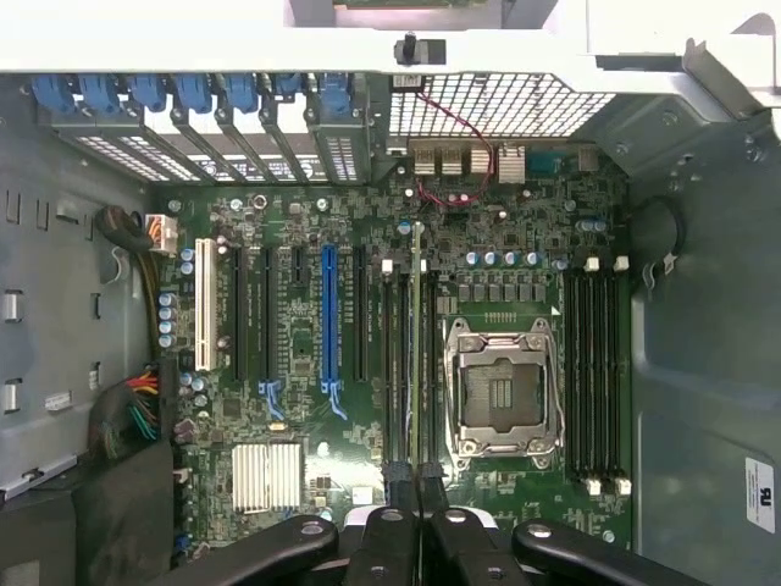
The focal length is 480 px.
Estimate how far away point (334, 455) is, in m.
0.33
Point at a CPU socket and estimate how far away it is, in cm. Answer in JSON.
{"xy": [503, 375], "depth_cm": 32.7}
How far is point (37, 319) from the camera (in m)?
0.22
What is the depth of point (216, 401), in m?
0.33
